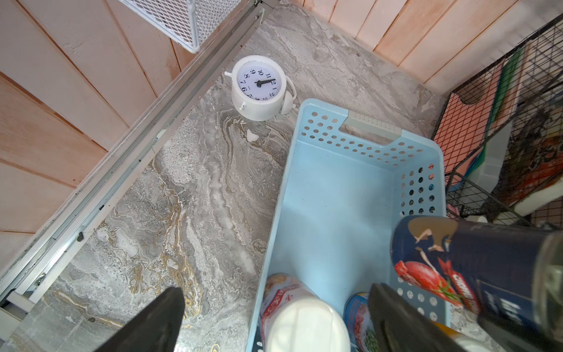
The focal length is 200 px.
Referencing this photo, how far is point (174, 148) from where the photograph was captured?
0.292 metres

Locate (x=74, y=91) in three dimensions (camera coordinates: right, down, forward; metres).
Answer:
(-0.241, -0.099, 0.235)

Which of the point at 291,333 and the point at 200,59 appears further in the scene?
the point at 200,59

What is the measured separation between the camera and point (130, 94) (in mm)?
305

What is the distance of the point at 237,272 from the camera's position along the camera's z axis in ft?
0.859

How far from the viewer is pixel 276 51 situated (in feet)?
1.239

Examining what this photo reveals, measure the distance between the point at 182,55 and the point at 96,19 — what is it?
0.501 ft

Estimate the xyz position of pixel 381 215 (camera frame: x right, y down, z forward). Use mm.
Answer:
(169, 54, 319)

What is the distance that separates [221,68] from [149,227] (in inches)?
10.55

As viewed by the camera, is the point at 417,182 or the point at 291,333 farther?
the point at 417,182

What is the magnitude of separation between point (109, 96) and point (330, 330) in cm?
37.4

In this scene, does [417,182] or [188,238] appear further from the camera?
[417,182]

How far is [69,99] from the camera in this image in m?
0.234

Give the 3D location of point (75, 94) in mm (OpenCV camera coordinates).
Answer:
(-241, -97, 237)

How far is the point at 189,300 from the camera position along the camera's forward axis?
24.4 cm

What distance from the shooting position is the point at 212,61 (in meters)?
0.358

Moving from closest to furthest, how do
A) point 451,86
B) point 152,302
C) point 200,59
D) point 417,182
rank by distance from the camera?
1. point 152,302
2. point 417,182
3. point 200,59
4. point 451,86

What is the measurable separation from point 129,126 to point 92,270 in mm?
210

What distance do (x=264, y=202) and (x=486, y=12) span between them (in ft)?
1.485

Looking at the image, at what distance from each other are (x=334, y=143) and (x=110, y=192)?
0.334m

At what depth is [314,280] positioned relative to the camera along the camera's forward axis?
0.275 meters

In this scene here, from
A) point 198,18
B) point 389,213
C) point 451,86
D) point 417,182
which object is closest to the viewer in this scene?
point 198,18

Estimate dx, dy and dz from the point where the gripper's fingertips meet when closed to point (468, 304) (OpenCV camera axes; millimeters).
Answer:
(142, 35, 50)

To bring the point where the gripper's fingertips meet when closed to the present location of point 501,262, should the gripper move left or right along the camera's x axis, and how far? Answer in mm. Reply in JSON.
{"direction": "right", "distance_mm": 145}

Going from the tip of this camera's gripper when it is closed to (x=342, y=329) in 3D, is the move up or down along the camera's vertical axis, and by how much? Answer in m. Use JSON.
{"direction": "down", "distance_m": 0.058}

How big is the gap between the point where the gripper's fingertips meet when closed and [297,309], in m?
0.071

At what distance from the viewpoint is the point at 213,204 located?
280 millimetres
